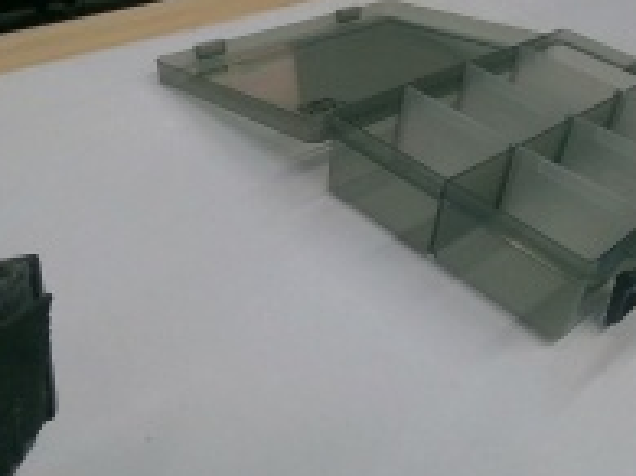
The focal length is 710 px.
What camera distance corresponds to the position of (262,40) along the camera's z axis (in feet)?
1.469

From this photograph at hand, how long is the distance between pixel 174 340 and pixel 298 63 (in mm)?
232

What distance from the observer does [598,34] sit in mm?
530

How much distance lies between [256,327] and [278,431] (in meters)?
0.046

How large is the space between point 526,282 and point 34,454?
18.0 centimetres

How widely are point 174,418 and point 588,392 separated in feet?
0.480

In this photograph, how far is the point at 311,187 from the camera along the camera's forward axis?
0.337 metres

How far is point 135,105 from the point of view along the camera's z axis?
379mm

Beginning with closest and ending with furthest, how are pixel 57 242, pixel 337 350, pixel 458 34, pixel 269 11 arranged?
1. pixel 337 350
2. pixel 57 242
3. pixel 458 34
4. pixel 269 11

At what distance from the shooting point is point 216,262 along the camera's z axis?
0.290 meters

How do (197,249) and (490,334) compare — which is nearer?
(490,334)

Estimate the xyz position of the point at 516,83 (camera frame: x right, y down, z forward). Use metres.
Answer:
(0.113, -0.088, 0.398)

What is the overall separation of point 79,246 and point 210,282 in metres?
0.057

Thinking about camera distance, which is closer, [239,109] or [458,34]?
[239,109]

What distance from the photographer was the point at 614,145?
0.319 meters

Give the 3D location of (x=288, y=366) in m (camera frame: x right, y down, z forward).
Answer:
(-0.010, 0.046, 0.251)

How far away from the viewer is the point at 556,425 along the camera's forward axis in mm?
242

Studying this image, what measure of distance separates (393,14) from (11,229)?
314 millimetres

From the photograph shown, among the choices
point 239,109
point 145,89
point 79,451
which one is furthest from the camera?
point 145,89

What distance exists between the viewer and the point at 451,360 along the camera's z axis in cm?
26.0

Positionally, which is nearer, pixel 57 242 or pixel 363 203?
pixel 57 242

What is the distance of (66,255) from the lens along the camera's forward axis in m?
0.285

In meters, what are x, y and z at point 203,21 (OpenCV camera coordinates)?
(-0.080, -0.152, 0.497)
